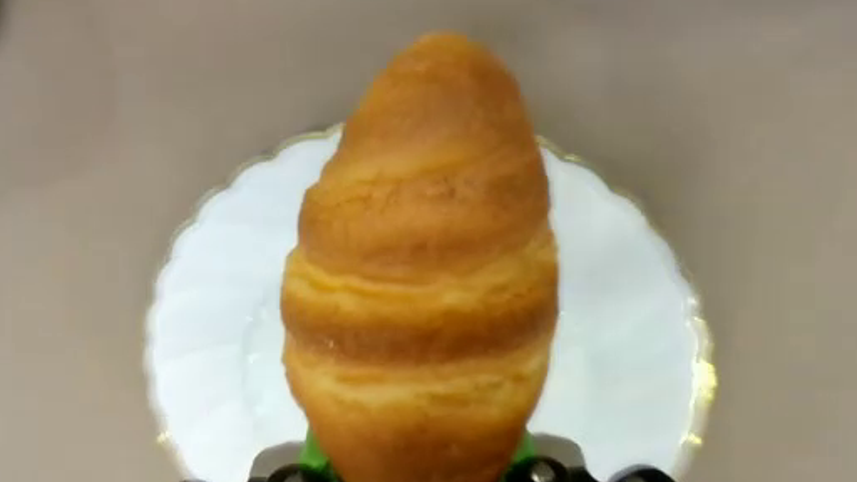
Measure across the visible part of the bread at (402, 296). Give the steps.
True size ≈ 4.8 cm
Edges: (286, 276), (554, 324)
Apparent size = sqrt((554 - 286)^2 + (324 - 276)^2) = 272 px
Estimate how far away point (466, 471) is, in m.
0.103
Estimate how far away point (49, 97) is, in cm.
21.0
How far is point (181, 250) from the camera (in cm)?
20.7
